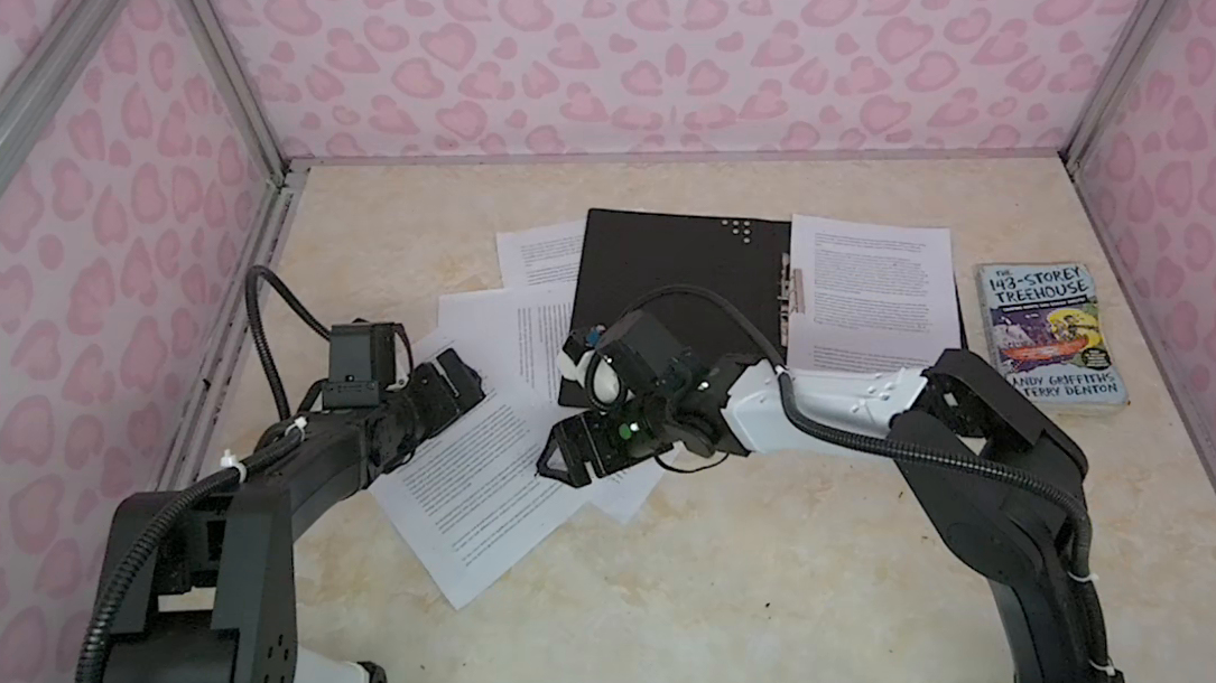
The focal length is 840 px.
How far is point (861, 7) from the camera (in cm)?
108.7
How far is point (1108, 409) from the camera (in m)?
0.953
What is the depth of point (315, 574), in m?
0.861
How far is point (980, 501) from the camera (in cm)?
51.5
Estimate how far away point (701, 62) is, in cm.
114.1
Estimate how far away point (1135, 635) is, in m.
0.821
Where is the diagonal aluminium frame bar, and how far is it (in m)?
(18, 106), 0.732 m
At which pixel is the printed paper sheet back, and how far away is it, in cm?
(534, 253), 112.9 cm
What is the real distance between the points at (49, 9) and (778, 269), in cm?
85.0
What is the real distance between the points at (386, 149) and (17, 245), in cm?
53.9
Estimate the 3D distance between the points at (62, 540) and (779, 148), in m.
0.996
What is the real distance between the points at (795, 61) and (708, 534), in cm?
62.4
